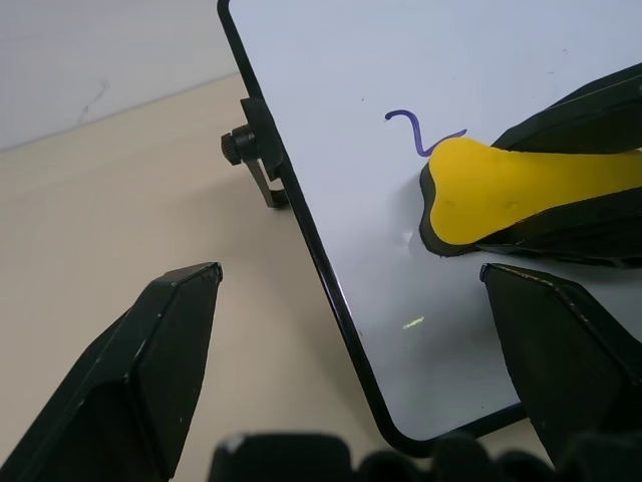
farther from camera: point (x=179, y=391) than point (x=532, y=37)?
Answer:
no
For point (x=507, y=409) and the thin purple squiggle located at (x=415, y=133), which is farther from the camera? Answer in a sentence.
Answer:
Comparing point (x=507, y=409) with the thin purple squiggle located at (x=415, y=133), the object at greater depth is the thin purple squiggle located at (x=415, y=133).
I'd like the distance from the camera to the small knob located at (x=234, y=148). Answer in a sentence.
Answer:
In this image, the depth of the small knob located at (x=234, y=148) is roughly 14.4 cm.
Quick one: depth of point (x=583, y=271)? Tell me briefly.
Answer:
The distance between the lens and point (x=583, y=271) is 12.9 cm.
